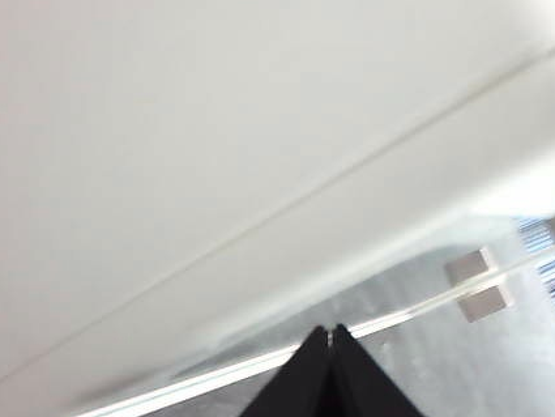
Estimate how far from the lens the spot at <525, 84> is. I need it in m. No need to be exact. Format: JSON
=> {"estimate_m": 0.08}
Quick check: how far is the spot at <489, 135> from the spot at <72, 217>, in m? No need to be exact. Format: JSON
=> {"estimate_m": 0.08}
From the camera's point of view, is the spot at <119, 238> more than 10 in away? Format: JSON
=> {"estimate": false}
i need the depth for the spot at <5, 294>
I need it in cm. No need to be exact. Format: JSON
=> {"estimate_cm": 13}
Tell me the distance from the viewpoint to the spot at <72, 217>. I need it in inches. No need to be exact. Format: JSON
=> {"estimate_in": 5}
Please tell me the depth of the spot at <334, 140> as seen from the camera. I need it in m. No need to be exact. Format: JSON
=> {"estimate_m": 0.09}
